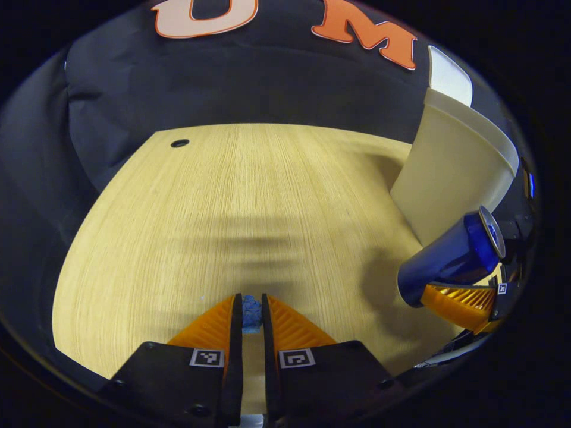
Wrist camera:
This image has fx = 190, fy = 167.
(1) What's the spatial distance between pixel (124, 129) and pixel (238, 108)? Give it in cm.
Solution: ~41.1 cm.
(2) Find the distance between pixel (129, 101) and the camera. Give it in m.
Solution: ~0.334 m.
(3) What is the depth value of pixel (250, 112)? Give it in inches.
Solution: ~20.1 in.
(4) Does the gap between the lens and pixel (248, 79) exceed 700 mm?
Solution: Nope.
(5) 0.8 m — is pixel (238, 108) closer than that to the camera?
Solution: Yep.
